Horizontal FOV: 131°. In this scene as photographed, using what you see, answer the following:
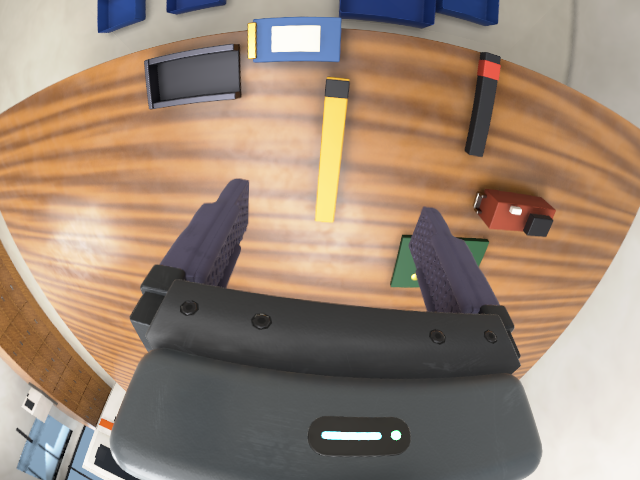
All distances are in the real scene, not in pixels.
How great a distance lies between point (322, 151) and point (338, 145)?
2.4 cm

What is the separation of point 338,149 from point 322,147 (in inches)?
0.88

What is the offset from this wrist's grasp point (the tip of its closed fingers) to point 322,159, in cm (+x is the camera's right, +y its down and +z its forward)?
(-0.4, -9.9, 22.9)

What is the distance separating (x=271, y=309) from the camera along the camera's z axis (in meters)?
0.064

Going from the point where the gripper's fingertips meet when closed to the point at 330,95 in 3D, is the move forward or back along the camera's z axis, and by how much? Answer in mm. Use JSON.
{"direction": "forward", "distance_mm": 175}

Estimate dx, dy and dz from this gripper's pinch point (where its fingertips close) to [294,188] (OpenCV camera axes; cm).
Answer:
(-4.8, -6.7, 28.1)

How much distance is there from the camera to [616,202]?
0.395m

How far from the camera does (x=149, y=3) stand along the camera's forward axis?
790 mm

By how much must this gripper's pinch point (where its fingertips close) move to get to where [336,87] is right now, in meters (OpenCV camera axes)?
(0.013, -0.181, 0.169)

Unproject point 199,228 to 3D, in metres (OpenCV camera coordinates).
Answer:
(-0.046, -0.004, 0.101)

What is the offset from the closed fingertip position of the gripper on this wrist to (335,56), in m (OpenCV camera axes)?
(0.011, -0.212, 0.140)

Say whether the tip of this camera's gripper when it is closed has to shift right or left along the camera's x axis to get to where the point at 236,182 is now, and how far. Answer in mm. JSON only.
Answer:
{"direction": "left", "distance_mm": 50}

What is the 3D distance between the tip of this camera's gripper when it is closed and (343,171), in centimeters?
27.8

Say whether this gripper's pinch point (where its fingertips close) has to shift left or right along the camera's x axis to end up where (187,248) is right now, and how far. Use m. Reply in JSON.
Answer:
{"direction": "left", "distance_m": 0.054}

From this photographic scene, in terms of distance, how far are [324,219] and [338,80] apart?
8.31 inches

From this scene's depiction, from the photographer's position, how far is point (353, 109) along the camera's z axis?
0.359m

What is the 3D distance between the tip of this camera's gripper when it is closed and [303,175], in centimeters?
28.3

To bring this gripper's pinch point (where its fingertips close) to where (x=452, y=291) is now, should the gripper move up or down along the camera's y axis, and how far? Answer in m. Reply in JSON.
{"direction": "down", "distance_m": 0.035}

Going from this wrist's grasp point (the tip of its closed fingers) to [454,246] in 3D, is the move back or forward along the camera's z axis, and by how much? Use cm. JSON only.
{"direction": "back", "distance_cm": 3.7}

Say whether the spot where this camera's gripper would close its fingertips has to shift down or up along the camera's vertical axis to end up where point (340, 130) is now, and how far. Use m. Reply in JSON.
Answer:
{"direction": "up", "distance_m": 0.133}
